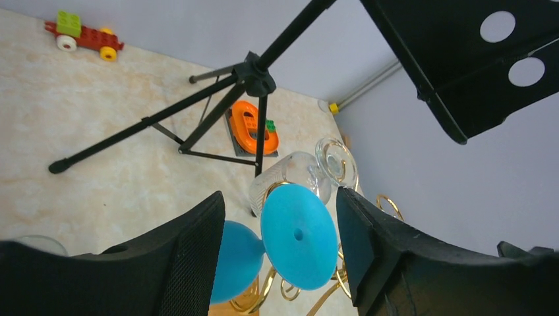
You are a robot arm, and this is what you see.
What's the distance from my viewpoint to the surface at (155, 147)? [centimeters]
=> Approximately 53.9 centimeters.
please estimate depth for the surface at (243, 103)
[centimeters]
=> Approximately 71.8 centimeters.
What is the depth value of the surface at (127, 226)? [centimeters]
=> Approximately 44.7 centimeters.
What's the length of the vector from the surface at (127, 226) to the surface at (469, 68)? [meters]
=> Approximately 0.490 meters.
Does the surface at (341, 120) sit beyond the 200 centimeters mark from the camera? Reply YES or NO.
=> NO.
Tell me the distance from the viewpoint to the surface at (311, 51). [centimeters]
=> Approximately 78.8 centimeters.
